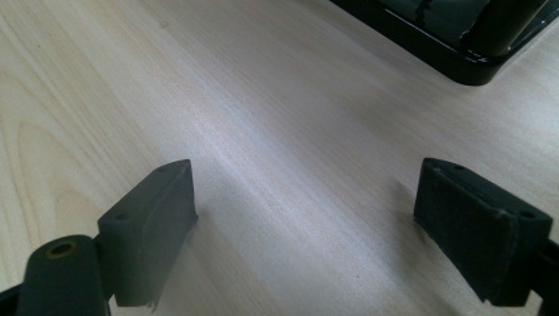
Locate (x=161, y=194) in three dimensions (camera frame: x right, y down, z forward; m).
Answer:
(-0.028, 0.009, 0.069)

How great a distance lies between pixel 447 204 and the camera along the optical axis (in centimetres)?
7.6

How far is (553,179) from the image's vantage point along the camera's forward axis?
0.107 m

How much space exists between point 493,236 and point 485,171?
59 mm

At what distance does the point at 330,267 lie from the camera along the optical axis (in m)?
0.094

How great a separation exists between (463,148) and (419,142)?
17mm

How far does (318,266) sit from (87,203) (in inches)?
3.44

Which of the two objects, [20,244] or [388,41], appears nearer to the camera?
[20,244]

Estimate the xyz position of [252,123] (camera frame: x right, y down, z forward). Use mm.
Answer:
(-11, -15, 123)

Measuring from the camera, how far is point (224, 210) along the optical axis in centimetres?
10.4

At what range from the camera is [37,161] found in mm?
116

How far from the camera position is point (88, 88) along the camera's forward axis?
5.29 inches

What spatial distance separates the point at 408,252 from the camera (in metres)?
0.096

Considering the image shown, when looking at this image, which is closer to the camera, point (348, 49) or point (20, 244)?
point (20, 244)

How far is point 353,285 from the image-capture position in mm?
91

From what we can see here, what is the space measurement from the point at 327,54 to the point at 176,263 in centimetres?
11.5

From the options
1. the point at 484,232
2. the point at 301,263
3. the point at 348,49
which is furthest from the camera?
the point at 348,49

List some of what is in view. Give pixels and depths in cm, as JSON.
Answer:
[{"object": "table", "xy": [198, 84], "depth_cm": 13.4}]
